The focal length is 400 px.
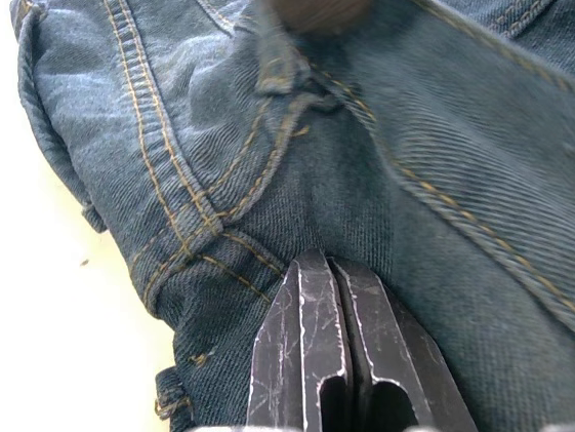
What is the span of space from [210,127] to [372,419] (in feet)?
0.28

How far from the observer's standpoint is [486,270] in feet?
0.23

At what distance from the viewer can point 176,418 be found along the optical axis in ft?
0.30

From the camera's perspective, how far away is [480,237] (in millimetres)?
74

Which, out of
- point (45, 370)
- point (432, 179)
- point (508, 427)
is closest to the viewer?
point (508, 427)

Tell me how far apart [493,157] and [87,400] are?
0.397ft

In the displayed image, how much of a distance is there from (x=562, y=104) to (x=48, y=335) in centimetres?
15.4

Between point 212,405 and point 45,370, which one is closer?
point 212,405

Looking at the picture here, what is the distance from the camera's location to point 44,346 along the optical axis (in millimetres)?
128

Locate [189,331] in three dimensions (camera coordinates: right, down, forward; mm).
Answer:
(-23, 28, 96)

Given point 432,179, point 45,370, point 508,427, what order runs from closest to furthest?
1. point 508,427
2. point 432,179
3. point 45,370

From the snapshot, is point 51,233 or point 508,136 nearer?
point 508,136

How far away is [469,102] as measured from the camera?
90mm

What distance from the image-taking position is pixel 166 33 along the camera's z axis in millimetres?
155

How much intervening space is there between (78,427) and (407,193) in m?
0.11

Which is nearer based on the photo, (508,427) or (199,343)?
(508,427)

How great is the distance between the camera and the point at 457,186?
8.0 centimetres

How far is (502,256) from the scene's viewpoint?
0.07 m

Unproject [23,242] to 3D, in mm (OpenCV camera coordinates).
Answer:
(-99, 10, 152)

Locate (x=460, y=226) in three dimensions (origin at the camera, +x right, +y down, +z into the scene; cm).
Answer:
(3.3, 0.2, 7.6)

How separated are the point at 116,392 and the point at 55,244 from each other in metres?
0.06

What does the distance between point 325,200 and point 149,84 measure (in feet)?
0.25

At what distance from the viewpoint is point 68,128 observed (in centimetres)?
13.4
